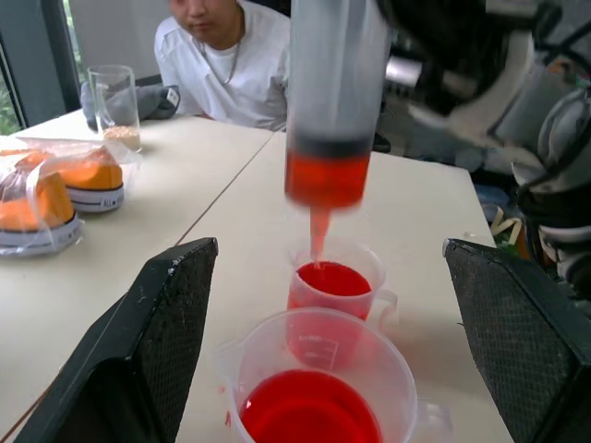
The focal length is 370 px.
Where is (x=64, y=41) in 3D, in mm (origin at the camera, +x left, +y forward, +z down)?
(498, 749, -392)

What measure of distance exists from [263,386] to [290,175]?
0.129m

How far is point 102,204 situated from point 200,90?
64.1cm

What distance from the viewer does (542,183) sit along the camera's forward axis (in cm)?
25.1

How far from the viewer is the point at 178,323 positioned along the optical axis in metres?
0.071

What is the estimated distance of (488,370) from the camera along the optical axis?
0.077 m

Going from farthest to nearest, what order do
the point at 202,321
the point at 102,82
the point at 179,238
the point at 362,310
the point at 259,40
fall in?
the point at 259,40, the point at 102,82, the point at 179,238, the point at 362,310, the point at 202,321

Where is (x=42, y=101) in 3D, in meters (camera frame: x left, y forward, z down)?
(0.570, 0.788, -0.277)

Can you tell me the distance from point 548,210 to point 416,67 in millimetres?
176

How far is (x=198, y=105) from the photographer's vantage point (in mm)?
962

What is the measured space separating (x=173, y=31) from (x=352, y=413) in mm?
961

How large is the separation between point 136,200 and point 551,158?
0.420 metres

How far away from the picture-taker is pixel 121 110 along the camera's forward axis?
0.508 metres

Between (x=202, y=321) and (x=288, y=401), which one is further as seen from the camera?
(x=288, y=401)

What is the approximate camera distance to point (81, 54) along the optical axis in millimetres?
798

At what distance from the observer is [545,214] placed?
10.68 inches

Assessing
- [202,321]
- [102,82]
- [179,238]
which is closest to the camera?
[202,321]

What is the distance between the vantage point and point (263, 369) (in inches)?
8.41

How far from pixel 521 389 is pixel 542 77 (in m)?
0.212

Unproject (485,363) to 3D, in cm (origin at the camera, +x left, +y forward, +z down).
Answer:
(-4.1, 7.9, 3.0)

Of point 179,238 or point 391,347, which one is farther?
point 179,238

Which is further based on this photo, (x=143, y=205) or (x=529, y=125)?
(x=143, y=205)

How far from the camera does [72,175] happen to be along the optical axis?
1.224 feet
